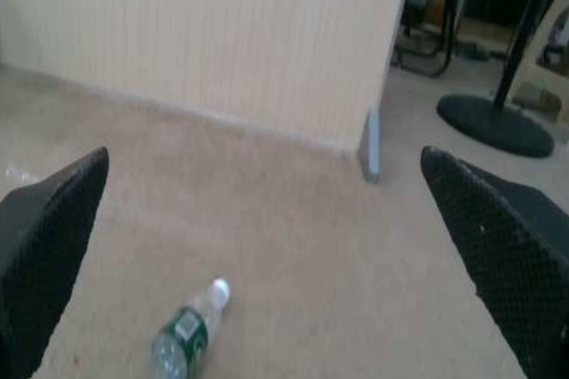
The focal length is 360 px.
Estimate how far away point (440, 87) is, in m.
1.752
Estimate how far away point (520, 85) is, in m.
1.701
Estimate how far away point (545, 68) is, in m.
1.635
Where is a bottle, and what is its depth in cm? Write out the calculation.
Pixel: (180, 345)
Edge pixels: (171, 319), (211, 342)
Apparent size = √((211 − 171)² + (342 − 319)²) = 46 px
True size ≈ 6.0 cm
Depth = focal length × true size ÷ apparent size = 360 × 6.0 ÷ 46 = 47.0 cm
